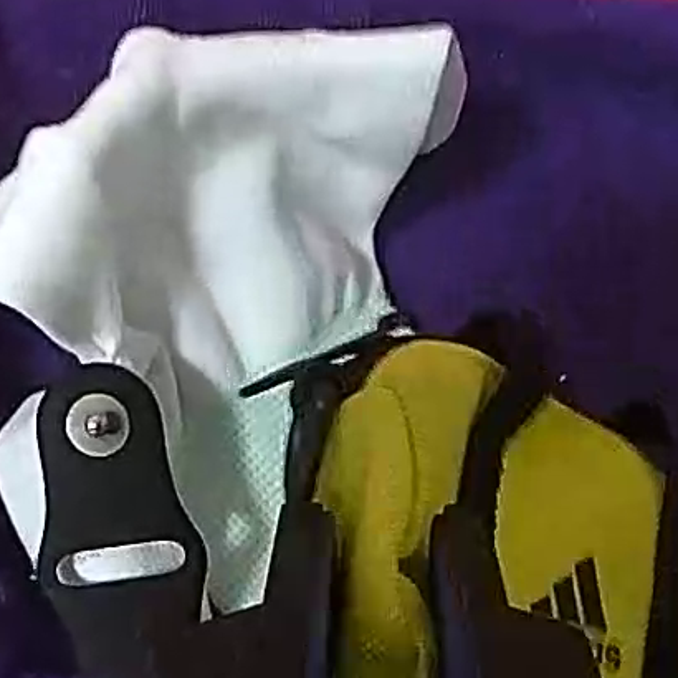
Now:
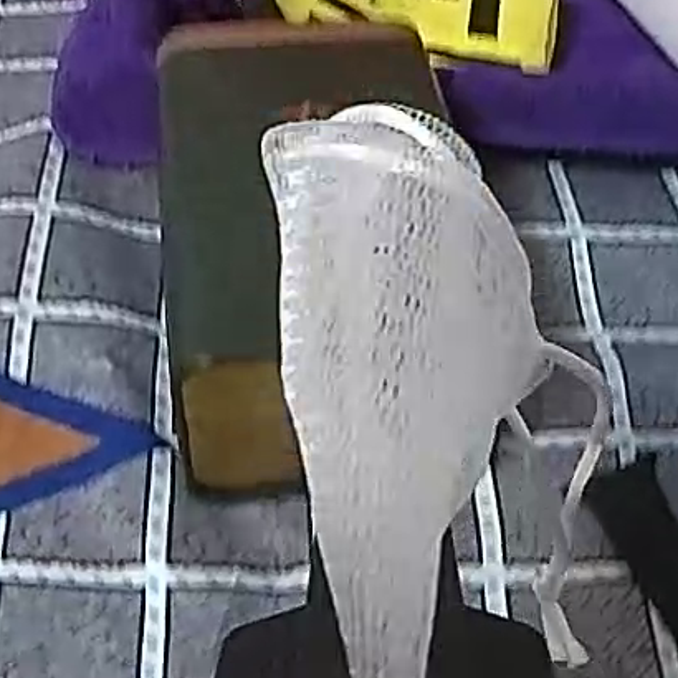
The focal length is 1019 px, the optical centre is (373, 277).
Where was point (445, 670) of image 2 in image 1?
on the gripper
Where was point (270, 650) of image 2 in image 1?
on the gripper
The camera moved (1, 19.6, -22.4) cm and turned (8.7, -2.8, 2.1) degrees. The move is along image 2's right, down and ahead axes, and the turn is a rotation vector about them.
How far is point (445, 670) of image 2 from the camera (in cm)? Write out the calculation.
Same point in image 1: it moves with the camera, so can't triangulate
Depth: about 8.6 cm
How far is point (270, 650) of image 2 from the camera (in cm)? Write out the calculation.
Same point in image 1: it moves with the camera, so can't triangulate
Depth: about 9.0 cm
